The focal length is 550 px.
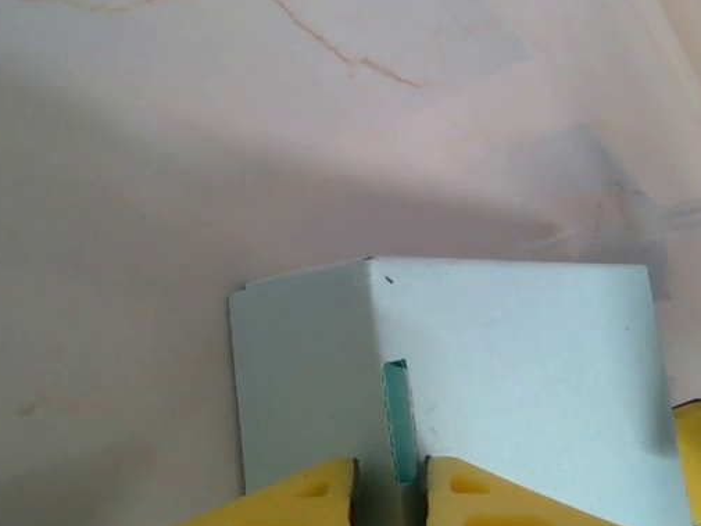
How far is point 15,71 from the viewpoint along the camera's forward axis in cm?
9.6

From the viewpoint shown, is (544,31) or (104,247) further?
(544,31)

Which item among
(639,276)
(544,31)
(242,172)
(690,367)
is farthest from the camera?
(690,367)

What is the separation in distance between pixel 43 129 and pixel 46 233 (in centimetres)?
1.8

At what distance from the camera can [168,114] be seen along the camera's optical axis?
0.375 feet

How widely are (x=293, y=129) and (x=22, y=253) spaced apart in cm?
6.8

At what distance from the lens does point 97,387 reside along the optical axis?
0.096 m

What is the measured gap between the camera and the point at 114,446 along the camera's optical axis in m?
0.096

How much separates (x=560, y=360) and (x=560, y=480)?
29 millimetres

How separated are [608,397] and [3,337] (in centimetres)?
14.6

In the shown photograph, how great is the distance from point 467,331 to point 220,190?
0.060 meters

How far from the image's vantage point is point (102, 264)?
10.0 cm

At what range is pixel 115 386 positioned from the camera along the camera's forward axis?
0.098 metres

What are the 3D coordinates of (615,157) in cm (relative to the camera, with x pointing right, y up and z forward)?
(15.3, 6.1, 30.9)

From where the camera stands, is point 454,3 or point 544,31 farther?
point 544,31

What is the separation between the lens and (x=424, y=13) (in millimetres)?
188

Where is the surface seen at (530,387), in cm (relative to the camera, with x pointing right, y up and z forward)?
(4.2, -2.9, 12.3)

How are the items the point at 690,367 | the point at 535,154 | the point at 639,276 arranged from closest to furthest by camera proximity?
the point at 639,276
the point at 535,154
the point at 690,367

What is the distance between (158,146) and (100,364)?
0.044 meters

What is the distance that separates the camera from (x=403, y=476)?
8.7cm

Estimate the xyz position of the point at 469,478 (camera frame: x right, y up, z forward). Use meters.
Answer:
(0.018, -0.033, 0.080)

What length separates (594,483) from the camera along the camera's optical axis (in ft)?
0.448
